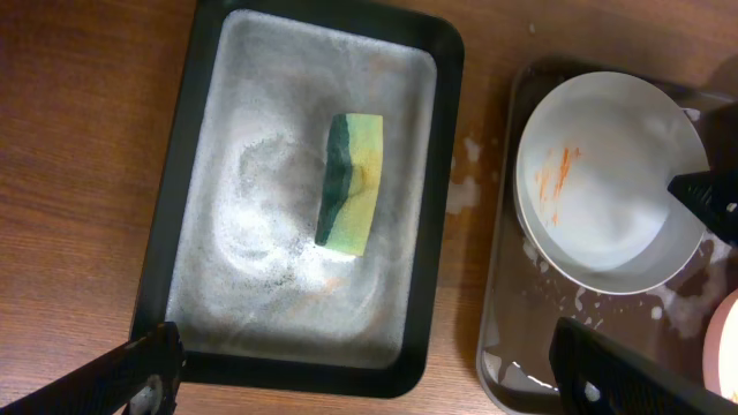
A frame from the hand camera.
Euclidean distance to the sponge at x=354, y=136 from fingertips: 16.8 centimetres
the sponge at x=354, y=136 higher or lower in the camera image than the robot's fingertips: higher
